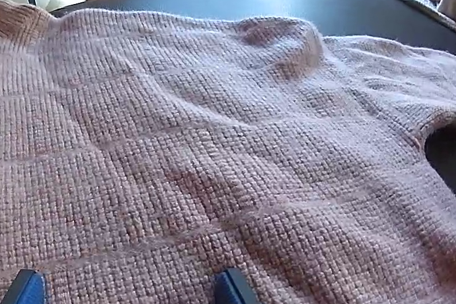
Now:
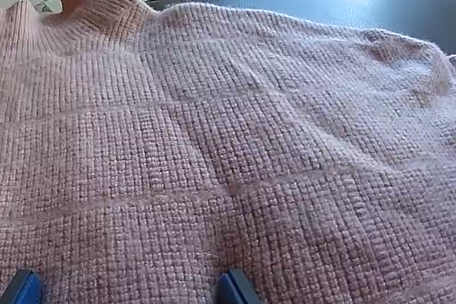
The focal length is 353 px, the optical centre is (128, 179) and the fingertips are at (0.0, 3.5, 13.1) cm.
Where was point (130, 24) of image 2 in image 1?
[33, 31]
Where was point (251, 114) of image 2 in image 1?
[122, 91]
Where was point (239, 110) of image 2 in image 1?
[112, 90]
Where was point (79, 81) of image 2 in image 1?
out of view
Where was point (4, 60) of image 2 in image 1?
out of view
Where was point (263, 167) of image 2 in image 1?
[128, 129]
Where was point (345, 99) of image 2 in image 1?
[208, 74]
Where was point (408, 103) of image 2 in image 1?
[272, 76]
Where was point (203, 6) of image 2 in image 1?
[95, 11]
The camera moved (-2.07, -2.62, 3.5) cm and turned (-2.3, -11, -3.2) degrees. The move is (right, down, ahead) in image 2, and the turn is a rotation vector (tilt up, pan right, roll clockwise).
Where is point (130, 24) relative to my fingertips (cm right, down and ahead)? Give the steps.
Same point in image 1: (33, 31)
Lens distortion: too large to triangulate
Depth by eye ≈ 23.6 cm
Right of the camera ≈ 0.2 cm
Down from the camera ≈ -11.1 cm
Offset = (right, down, depth) − fingertips = (0.2, -11.1, 23.6) − (0.0, 3.5, 13.1) = (0.2, -14.6, 10.5) cm
If I closed now, would that point be between the fingertips? no
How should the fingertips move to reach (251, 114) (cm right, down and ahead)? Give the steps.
Same point in image 1: (122, 91)
Lens distortion: too large to triangulate
Depth by eye ≈ 15.8 cm
Right of the camera ≈ 5.9 cm
Down from the camera ≈ -3.1 cm
Offset = (right, down, depth) − fingertips = (5.9, -3.1, 15.8) − (0.0, 3.5, 13.1) = (5.9, -6.6, 2.7) cm
If I closed now, would that point be between the fingertips? no
